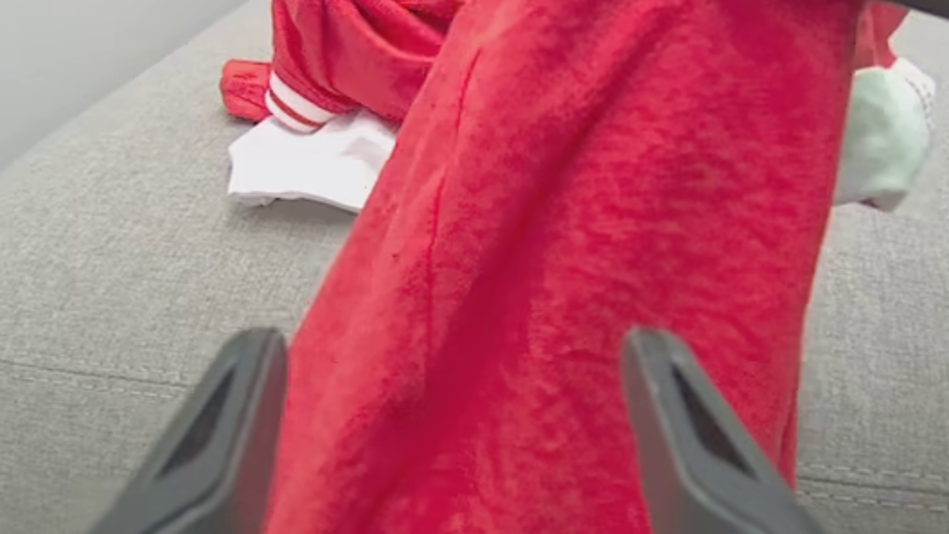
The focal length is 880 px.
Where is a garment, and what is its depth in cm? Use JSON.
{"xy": [604, 186], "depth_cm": 17.9}
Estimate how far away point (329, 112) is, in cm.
38.0
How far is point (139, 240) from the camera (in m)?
0.351
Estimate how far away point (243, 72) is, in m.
0.426
